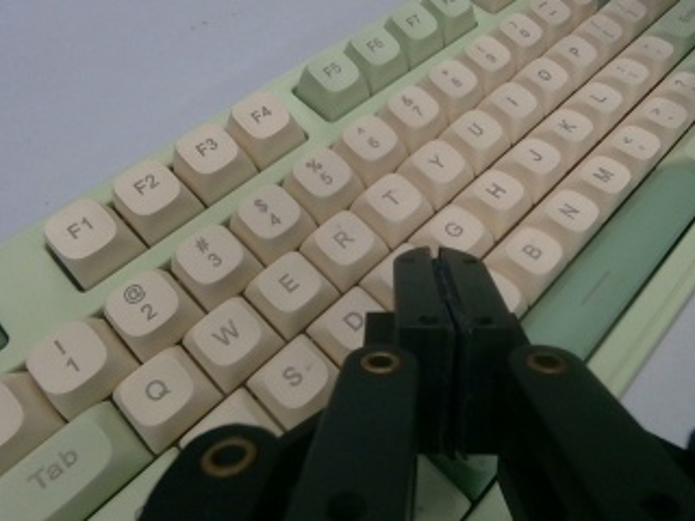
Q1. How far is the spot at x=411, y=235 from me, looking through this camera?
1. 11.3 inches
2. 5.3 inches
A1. 2. 5.3 inches

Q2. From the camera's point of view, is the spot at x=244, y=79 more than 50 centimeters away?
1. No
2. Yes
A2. 1. No

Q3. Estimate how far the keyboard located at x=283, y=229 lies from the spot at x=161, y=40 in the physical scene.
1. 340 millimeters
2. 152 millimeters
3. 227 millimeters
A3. 2. 152 millimeters

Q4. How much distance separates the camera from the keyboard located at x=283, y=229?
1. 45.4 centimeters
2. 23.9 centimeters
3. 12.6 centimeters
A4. 3. 12.6 centimeters

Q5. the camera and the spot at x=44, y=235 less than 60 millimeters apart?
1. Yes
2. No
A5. 2. No

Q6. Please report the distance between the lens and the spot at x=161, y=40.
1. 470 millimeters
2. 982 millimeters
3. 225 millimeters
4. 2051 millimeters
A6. 3. 225 millimeters

